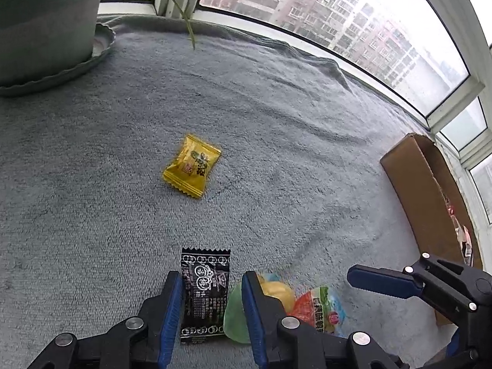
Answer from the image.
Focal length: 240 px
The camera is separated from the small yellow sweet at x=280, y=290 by 12.6 centimeters.
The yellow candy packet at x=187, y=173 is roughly 2.3 centimeters across.
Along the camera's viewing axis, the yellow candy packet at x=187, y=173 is 14.9 centimeters out.
